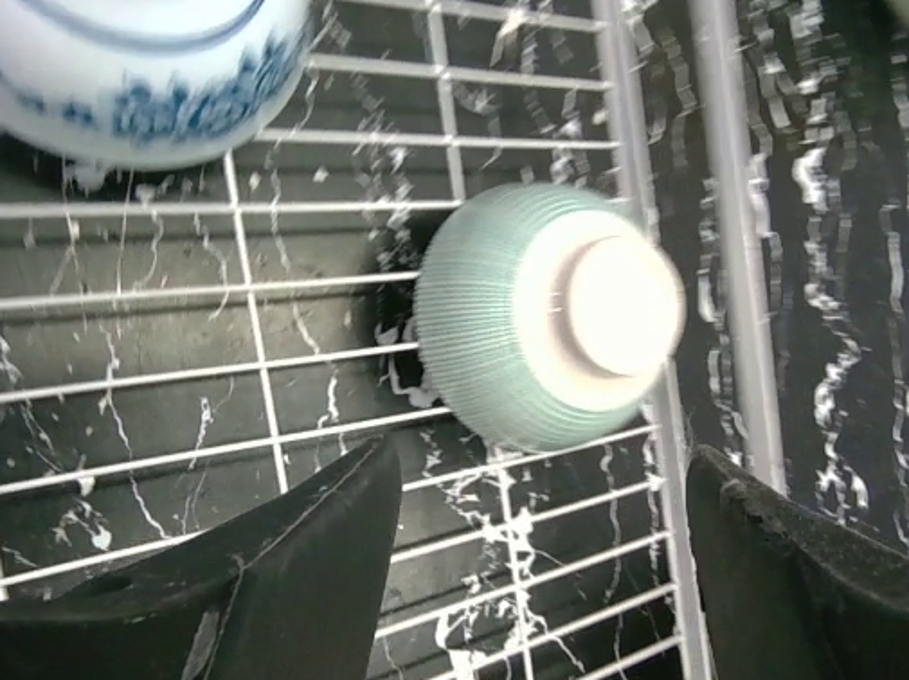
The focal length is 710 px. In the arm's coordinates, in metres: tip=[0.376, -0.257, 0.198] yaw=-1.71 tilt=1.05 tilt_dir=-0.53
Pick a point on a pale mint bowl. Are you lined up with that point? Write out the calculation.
Pale mint bowl: pixel (528, 360)
Going straight down, the gripper lands at: (316, 430)
Error right in the picture ≈ 0.048 m
Error up in the picture ≈ 0.026 m
Picture right, in the arm's axes = (cos(yaw), sin(yaw)) = (cos(-1.71), sin(-1.71)) = (-0.139, -0.990)
Picture up, in the arm's axes = (-sin(yaw), cos(yaw)) = (0.990, -0.139)
Move = error right × picture right + error up × picture up = 0.048 × (-0.139, -0.990) + 0.026 × (0.990, -0.139) = (0.019, -0.051) m
New position = tip + move = (0.376, -0.257) + (0.019, -0.051) = (0.395, -0.308) m
Length of the move = √(0.019² + (-0.051)²) = 0.054 m
Lined up (within 0.02 m)? 0.054 ≥ 0.02, so no
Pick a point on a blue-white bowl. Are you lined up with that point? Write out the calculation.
Blue-white bowl: pixel (143, 47)
Going straight down, the gripper lands at: (316, 430)
Error right in the picture ≈ -0.073 m
Error up in the picture ≈ 0.103 m
Picture right, in the arm's axes = (cos(yaw), sin(yaw)) = (cos(-1.71), sin(-1.71)) = (-0.139, -0.990)
Picture up, in the arm's axes = (-sin(yaw), cos(yaw)) = (0.990, -0.139)
Move = error right × picture right + error up × picture up = -0.073 × (-0.139, -0.990) + 0.103 × (0.990, -0.139) = (0.112, 0.058) m
New position = tip + move = (0.376, -0.257) + (0.112, 0.058) = (0.488, -0.199) m
Length of the move = √(0.112² + 0.058²) = 0.126 m
Lined up (within 0.02 m)? 0.126 ≥ 0.02, so no
